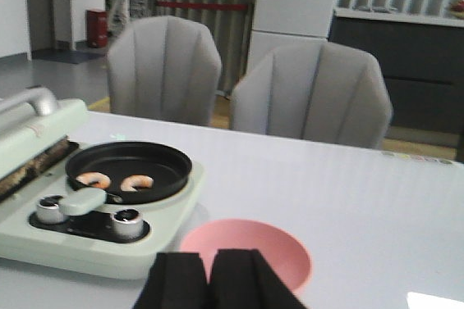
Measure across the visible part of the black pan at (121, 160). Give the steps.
Physical size ≈ 15.5 cm
Edge pixels: (66, 172), (189, 172)
Size in pixels = 189 - 66 = 123 px
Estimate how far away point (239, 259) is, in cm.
10.8
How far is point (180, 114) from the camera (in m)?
1.857
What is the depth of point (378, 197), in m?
0.671
